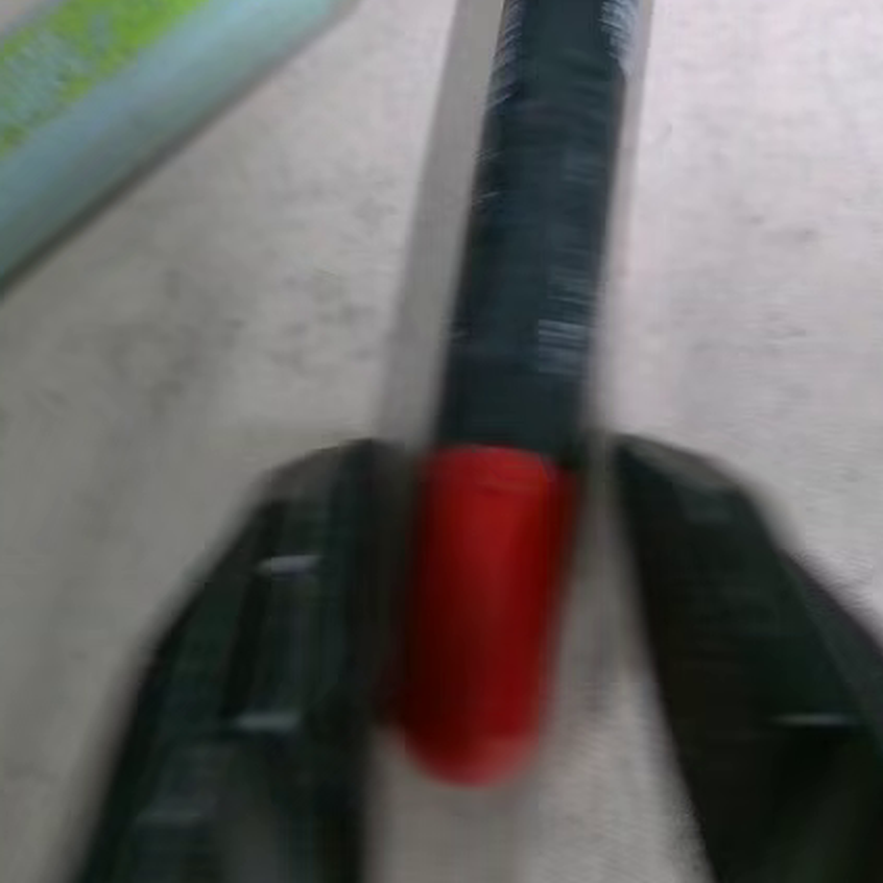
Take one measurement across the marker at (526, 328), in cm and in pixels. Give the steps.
True size ≈ 1.7 cm
Endpoints: (453, 318), (592, 337)
Apparent size = √((592 - 453)² + (337 - 318)²) = 140 px
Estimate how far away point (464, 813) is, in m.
0.09
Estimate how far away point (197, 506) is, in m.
0.10
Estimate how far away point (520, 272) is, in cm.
9.9
